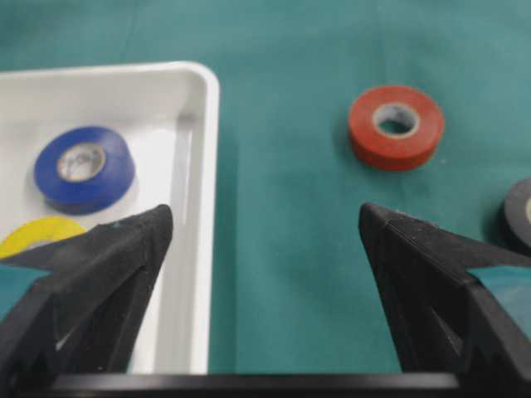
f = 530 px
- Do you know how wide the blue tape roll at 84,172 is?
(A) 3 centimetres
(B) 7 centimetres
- B
